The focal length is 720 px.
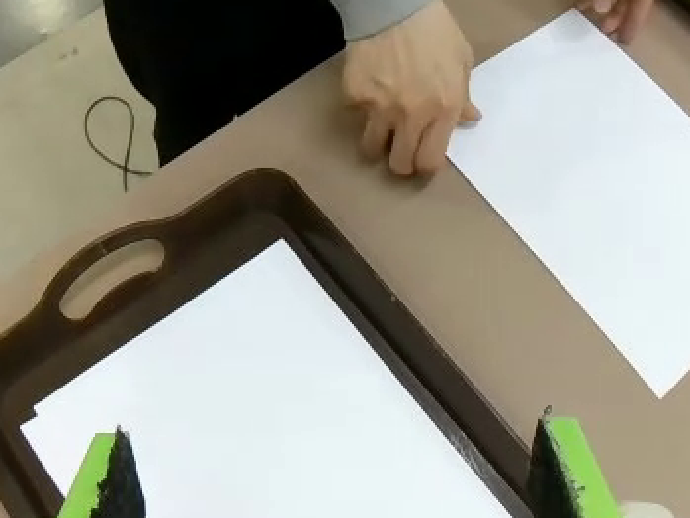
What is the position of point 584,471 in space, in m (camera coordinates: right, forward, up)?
(0.042, 0.117, -0.037)

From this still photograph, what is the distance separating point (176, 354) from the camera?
47.2cm

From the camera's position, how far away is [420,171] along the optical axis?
20.63 inches

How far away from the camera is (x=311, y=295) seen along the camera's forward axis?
492mm

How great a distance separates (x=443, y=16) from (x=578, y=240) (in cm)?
19.4

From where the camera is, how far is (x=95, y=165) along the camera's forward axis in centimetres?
155.0

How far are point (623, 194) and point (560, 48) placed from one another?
148 millimetres

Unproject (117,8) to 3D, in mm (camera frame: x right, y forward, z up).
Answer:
(-246, 715, 271)

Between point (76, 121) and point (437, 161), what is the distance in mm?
1321

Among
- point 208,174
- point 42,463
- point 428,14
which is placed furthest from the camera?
point 208,174

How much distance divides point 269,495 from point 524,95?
0.372 metres

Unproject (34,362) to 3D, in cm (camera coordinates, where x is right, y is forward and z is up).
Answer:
(-21.5, 46.3, -7.4)

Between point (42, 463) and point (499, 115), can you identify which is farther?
point (499, 115)

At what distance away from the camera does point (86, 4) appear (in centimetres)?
174.5

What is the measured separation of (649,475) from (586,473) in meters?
0.398

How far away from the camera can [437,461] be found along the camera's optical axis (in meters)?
0.452

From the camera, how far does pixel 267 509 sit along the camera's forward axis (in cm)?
43.6

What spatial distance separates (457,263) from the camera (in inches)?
20.14

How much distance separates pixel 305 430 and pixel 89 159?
1279mm

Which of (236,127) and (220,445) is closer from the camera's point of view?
(220,445)

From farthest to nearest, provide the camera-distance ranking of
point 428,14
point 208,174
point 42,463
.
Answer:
point 208,174 → point 428,14 → point 42,463

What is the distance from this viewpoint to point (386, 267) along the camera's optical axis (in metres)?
0.507

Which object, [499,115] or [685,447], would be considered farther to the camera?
[499,115]
